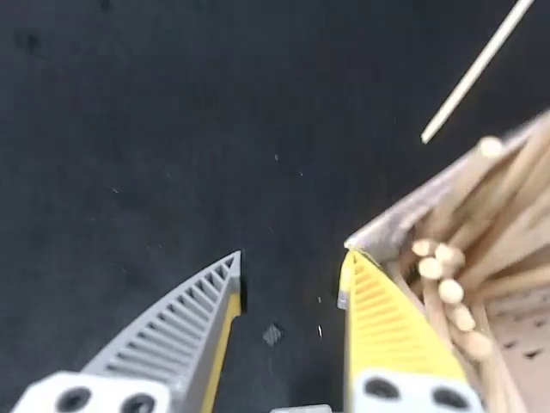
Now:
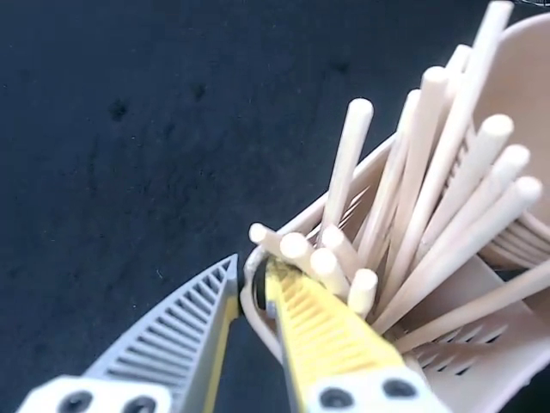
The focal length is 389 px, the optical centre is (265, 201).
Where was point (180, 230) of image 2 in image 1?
[136, 178]
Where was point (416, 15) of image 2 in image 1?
out of view
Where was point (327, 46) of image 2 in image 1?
out of view
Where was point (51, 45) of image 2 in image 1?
out of view
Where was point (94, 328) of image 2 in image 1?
[89, 269]
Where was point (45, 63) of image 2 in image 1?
out of view
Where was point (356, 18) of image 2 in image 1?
out of view
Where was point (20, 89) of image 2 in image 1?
out of view
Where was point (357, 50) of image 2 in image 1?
out of view
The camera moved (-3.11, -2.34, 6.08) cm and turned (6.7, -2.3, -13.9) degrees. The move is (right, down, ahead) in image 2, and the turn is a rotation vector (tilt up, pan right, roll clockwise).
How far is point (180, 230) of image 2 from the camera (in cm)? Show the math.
Same point in image 1: (136, 178)
Lens distortion: small
Without the rotation = (136, 178) rotated by (-6.7, 2.3, 13.9) degrees = (157, 195)
Parallax in y = 195 - 230 = -35 px
Pixels from centre = 195 - 201 = -6 px
Depth = (focal length * move down - pixels from centre * move ahead) / parallax = (389 * (-2.34) - (-6) * 6.08) / (-35) = (-910.26 - (-36.48)) / (-35) = -873.78 / (-35) = 25.0 cm
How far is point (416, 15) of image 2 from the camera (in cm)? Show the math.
Same point in image 1: out of view, so can't triangulate
Depth ~ 28.7 cm
